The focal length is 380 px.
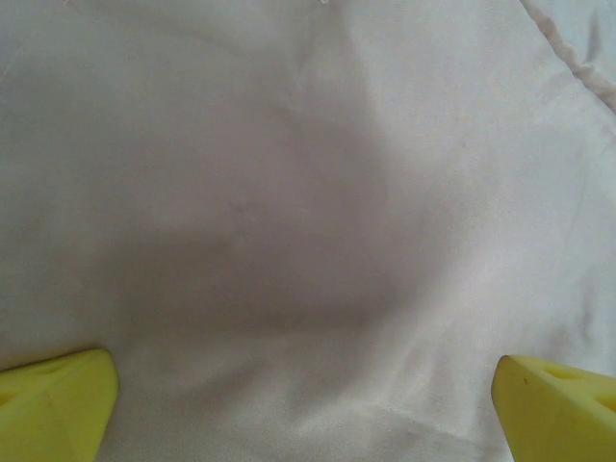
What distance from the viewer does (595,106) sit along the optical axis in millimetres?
194

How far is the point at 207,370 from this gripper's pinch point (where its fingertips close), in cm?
3.7

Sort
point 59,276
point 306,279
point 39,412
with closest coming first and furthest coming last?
point 39,412 → point 59,276 → point 306,279

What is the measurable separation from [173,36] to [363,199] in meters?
0.084

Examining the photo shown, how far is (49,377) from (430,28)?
17.0cm

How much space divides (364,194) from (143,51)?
88mm

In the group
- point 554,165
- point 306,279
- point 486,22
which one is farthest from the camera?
point 554,165

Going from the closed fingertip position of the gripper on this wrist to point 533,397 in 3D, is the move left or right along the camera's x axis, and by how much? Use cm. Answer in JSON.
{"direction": "right", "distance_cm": 4.8}

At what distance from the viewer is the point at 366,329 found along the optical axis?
143 mm

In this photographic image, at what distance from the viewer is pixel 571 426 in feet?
0.226

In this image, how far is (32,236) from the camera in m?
0.093

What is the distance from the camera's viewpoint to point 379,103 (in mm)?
147

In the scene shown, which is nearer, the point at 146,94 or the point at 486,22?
the point at 146,94

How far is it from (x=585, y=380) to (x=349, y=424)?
8.3 cm

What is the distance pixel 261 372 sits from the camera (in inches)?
4.90

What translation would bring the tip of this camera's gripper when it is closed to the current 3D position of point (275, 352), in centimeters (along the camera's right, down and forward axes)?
(-1.0, 0.6, 3.4)

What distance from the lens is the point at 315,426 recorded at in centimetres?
13.3

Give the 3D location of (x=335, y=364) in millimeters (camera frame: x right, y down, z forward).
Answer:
(12, 47, 137)

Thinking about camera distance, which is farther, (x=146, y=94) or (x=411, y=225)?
(x=411, y=225)

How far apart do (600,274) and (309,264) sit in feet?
0.579

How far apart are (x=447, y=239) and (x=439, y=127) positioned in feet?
0.150

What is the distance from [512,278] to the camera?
17.4 cm

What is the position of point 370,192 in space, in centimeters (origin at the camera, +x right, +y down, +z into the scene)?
(2.6, -1.6, 14.6)

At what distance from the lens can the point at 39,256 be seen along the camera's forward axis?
9.3 cm

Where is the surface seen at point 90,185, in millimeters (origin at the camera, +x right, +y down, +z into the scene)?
(-56, -13, 100)

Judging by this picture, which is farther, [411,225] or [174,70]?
[411,225]

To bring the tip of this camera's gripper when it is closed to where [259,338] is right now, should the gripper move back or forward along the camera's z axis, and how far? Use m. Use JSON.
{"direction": "forward", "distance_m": 0.031}
